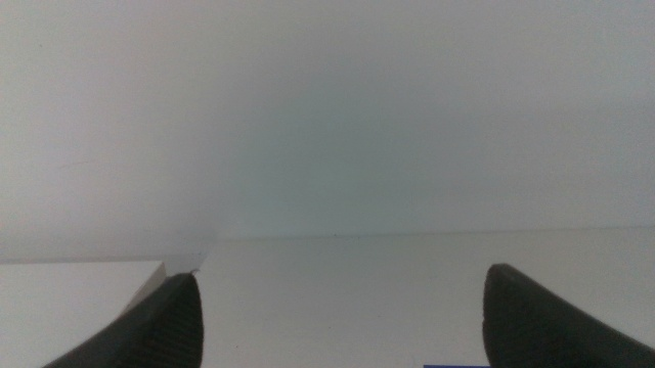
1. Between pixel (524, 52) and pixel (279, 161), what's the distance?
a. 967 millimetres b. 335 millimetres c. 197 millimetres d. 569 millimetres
b. 335 millimetres
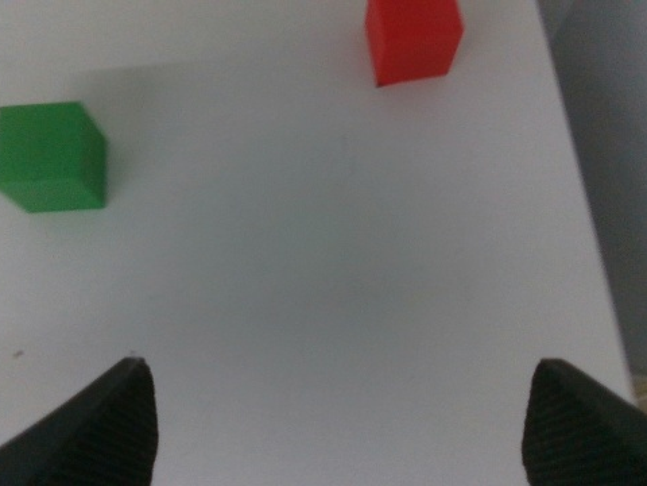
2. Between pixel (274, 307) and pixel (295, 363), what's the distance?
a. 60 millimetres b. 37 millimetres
b. 37 millimetres
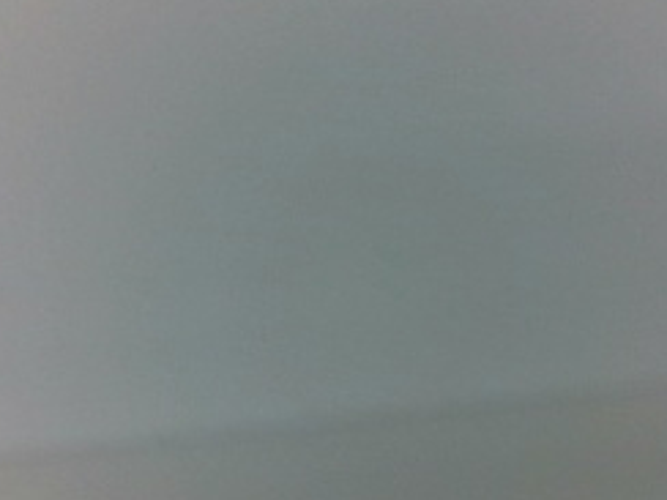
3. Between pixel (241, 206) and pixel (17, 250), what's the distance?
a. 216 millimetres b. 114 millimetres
b. 114 millimetres
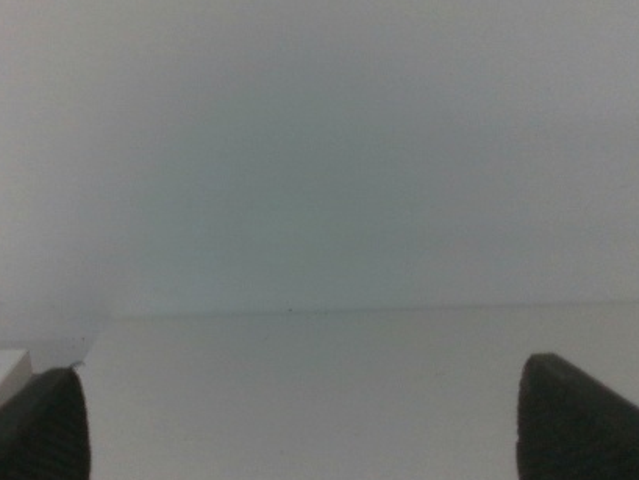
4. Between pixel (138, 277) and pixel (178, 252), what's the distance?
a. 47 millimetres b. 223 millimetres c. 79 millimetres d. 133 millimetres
a. 47 millimetres
